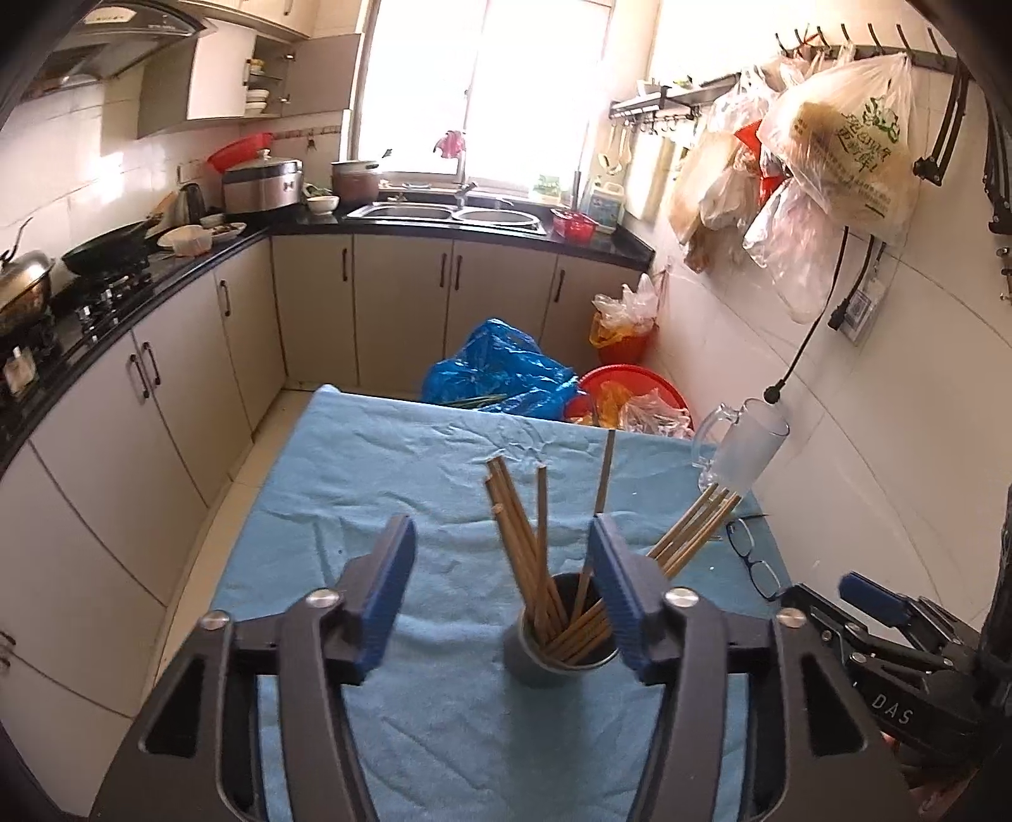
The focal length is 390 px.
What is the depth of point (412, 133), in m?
1.423
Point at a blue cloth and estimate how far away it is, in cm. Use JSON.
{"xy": [455, 740], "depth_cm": 24.2}
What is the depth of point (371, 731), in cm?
23.3
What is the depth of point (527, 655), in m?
0.258
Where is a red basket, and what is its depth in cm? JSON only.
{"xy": [641, 380], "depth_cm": 95.7}
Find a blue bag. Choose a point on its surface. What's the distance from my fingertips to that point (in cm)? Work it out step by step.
Where the fingertips would meet: pixel (502, 523), depth ≈ 13.1 cm
Blue bag: pixel (497, 361), depth ≈ 89.6 cm
Forward = object depth - fingertip depth = 89.6 - 13.1 = 76.5 cm
Right of the fingertips ≈ -1.4 cm
Down from the fingertips ≈ -17.5 cm
Distance = sqrt(forward^2 + right^2 + down^2) = sqrt(76.5^2 + (-1.4)^2 + (-17.5)^2) = 78.5 cm
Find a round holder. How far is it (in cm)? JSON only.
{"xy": [529, 666], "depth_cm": 26.3}
